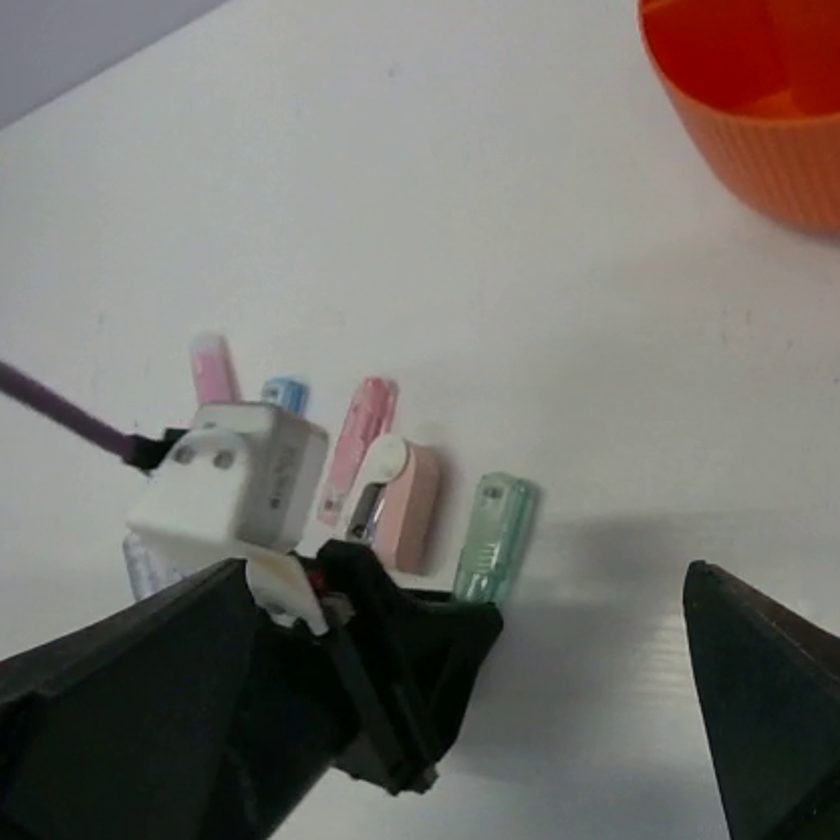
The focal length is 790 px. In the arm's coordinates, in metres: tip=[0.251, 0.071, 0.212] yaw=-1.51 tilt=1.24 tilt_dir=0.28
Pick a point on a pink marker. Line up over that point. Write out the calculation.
Pink marker: pixel (369, 417)
Where the gripper would land: (749, 658)
Gap right in the image ≈ -0.188 m
Gap up in the image ≈ 0.134 m
Image right, in the arm's axes = (cos(yaw), sin(yaw)) = (cos(-1.51), sin(-1.51)) = (0.061, -0.998)
Image up, in the arm's axes = (-sin(yaw), cos(yaw)) = (0.998, 0.061)
Move = gap right · image right + gap up · image up = -0.188 · (0.061, -0.998) + 0.134 · (0.998, 0.061) = (0.122, 0.196) m
New position = tip + move = (0.251, 0.071) + (0.122, 0.196) = (0.373, 0.267) m
Length of the move = √(0.122² + 0.196²) = 0.231 m
Lined up before moving (within 0.02 m)? 0.231 ≥ 0.02, so no
